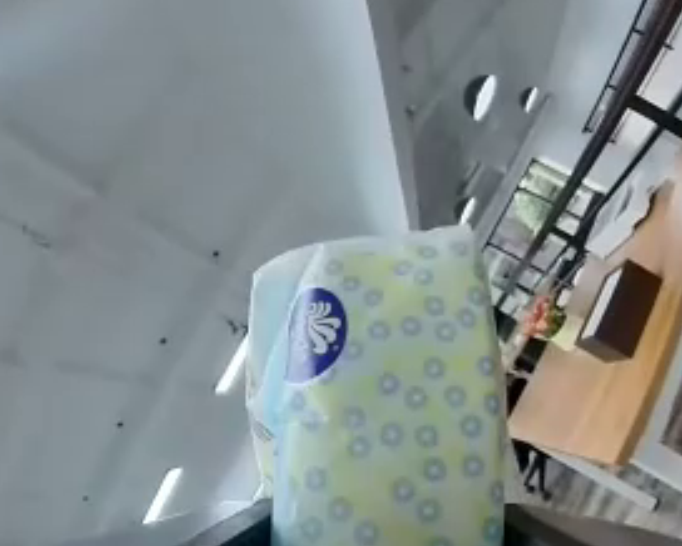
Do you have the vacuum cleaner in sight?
No
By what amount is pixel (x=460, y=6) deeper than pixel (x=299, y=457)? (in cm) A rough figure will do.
415 cm
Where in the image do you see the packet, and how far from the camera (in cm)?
(x=379, y=502), 7 cm
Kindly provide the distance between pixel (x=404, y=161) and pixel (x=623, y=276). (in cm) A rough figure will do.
234 cm
